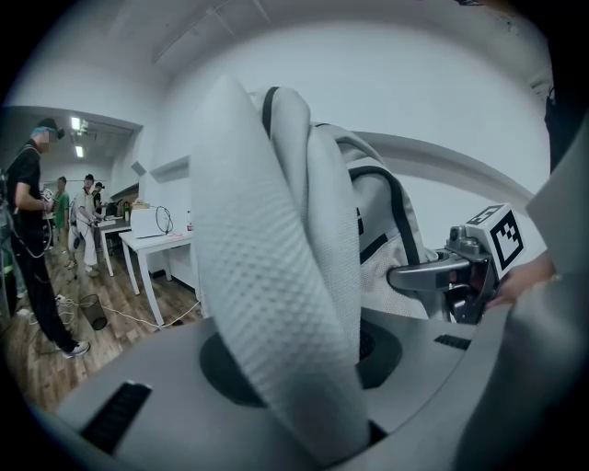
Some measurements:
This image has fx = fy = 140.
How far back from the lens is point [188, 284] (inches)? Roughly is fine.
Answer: Around 50 in.
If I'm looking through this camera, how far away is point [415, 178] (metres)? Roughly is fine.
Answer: That's 0.64 m.
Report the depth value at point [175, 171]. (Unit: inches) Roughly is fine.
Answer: I'd estimate 43 in.
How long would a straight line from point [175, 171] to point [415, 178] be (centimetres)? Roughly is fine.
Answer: They're about 203 cm apart.
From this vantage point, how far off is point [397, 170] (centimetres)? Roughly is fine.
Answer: Maybe 67 cm.
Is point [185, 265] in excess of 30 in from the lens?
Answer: Yes.
